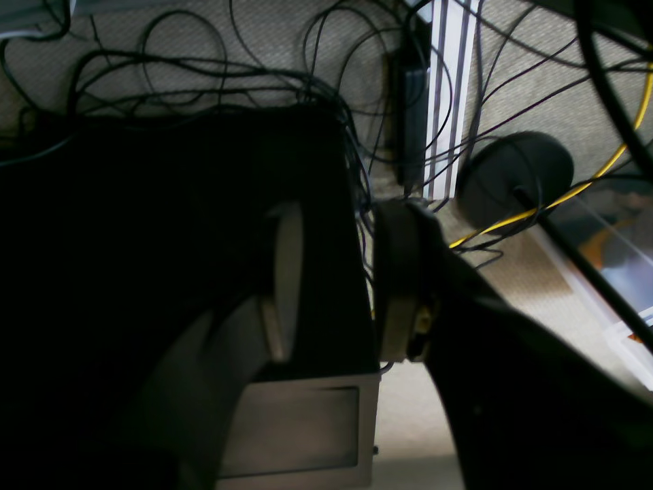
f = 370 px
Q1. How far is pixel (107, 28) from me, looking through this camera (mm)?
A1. 332 millimeters or so.

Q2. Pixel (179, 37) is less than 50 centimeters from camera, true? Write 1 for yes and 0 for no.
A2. 1

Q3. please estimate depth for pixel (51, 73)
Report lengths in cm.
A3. It's about 34.9 centimeters away.

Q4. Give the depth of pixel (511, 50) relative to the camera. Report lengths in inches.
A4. Depth: 14.8 inches.

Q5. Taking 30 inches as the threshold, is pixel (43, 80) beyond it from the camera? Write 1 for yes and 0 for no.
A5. 0

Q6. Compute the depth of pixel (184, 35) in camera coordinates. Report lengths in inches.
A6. The depth is 13.2 inches.

